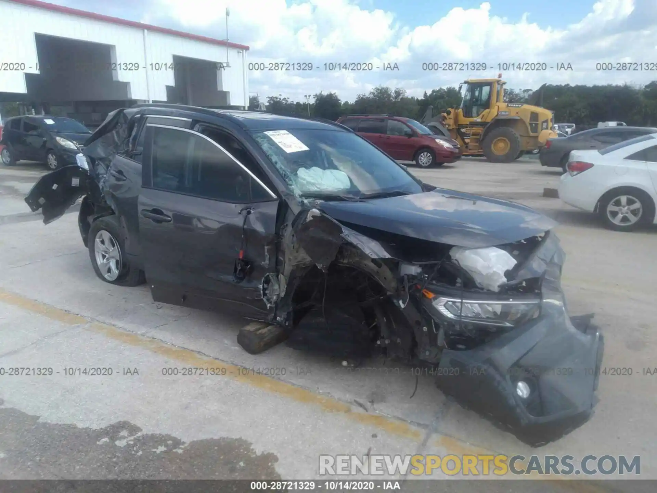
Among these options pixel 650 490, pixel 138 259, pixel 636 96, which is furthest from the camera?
pixel 636 96

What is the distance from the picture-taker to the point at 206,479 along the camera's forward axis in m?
2.69

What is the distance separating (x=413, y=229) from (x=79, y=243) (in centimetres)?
578

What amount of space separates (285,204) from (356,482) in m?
1.85

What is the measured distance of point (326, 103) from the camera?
29672mm

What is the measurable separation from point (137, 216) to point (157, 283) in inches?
27.6

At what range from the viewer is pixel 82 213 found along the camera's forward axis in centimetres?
592

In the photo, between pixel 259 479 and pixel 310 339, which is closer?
pixel 259 479

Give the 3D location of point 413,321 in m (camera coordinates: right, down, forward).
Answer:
(0.53, 0.46, 3.18)

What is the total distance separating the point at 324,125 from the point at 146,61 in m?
24.7

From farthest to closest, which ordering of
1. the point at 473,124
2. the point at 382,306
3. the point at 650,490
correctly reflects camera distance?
the point at 473,124, the point at 382,306, the point at 650,490

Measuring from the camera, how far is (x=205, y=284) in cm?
405

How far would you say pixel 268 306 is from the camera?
12.4 feet

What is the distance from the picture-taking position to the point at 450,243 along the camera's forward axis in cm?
298

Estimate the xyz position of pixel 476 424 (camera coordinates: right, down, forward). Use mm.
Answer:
(911, 1099, 3188)

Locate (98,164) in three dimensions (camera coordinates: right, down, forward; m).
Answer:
(-2.38, -0.85, 5.34)

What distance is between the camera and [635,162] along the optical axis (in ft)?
25.7

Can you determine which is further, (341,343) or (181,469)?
(341,343)

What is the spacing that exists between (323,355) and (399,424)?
34.0 inches

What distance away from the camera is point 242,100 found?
32812 mm

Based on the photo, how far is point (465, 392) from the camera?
2906 millimetres

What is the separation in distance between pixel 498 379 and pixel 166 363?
2397mm

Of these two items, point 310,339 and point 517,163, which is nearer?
point 310,339
